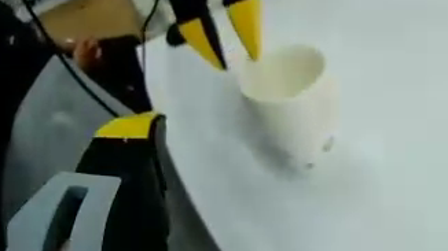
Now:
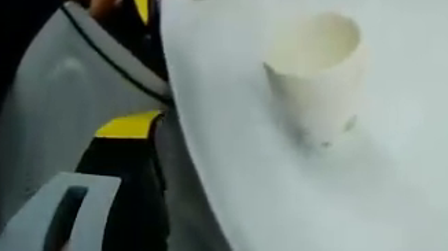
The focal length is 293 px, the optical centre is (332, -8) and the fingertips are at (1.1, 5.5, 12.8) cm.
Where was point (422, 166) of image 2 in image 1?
[402, 175]
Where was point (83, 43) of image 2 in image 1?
[76, 91]
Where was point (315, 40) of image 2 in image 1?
[285, 70]
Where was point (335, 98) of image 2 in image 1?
[311, 121]
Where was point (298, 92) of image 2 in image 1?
[277, 118]
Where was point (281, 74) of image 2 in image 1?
[259, 102]
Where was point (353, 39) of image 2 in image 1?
[318, 64]
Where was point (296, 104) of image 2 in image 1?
[275, 130]
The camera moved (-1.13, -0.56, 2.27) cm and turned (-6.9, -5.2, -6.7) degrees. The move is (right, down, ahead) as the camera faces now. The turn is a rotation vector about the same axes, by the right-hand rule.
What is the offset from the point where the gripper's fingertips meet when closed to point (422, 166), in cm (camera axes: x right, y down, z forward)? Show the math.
Same point in image 1: (402, 175)
Lens distortion: too large to triangulate
Depth ~ 21.0 cm
Right of the camera ~ 7.7 cm
Down from the camera ~ 14.9 cm
From the fingertips = (right, down, depth) - fingertips = (7.7, 14.9, 21.0) - (1.1, 5.5, 12.8) = (6.6, 9.4, 8.2) cm
Between the fingers? no
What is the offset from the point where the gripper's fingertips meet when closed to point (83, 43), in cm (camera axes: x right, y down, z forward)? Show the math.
Same point in image 1: (76, 91)
Lens distortion: too large to triangulate
Depth ~ 20.4 cm
Right of the camera ~ -24.3 cm
Down from the camera ~ 4.9 cm
From the fingertips = (right, down, depth) - fingertips = (-24.3, 4.9, 20.4) - (1.1, 5.5, 12.8) = (-25.4, -0.6, 7.6) cm
Between the fingers? no
